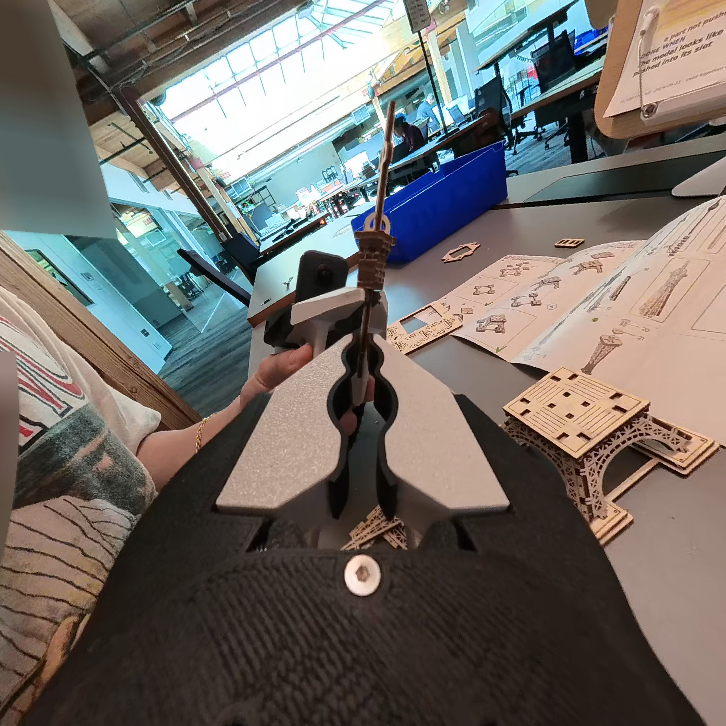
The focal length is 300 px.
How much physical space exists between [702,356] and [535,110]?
235.8 cm

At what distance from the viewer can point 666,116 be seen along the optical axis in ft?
0.895

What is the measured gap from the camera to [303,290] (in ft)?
0.914

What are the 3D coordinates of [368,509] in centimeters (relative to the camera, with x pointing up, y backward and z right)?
(-10.4, -21.8, 0.4)

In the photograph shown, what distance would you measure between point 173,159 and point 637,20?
5365 millimetres

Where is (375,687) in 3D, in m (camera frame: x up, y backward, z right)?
(-0.042, -0.039, 0.002)

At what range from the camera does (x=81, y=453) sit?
238mm

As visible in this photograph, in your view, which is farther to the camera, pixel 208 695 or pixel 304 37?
pixel 304 37

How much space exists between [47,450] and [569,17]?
665.0 centimetres

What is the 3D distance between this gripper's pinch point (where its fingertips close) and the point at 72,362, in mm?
335

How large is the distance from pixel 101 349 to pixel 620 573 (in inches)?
38.04

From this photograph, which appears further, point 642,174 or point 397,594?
point 642,174

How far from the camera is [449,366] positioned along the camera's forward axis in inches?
11.81

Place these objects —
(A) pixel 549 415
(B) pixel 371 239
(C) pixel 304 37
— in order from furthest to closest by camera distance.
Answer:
1. (C) pixel 304 37
2. (A) pixel 549 415
3. (B) pixel 371 239

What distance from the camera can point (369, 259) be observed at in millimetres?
135

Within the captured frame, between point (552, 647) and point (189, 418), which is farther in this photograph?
point (189, 418)

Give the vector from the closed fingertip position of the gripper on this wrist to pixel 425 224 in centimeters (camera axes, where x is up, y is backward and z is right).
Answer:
(25.3, -43.7, 12.1)

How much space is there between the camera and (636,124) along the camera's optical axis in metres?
0.301

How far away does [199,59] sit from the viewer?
3.867 m

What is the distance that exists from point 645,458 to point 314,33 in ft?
22.964

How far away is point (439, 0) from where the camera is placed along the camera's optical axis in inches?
195.30

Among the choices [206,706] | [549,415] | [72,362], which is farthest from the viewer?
[72,362]

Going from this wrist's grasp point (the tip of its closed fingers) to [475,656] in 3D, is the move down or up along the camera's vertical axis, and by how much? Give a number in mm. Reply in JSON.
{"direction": "down", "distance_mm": 54}

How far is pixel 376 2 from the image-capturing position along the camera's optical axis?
15.131ft

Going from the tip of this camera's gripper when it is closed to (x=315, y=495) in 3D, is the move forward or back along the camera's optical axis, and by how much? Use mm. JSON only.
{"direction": "back", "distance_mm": 85}

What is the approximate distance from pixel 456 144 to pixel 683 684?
3.774m

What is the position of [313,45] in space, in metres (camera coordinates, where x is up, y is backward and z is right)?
(5.168, -4.965, -0.804)
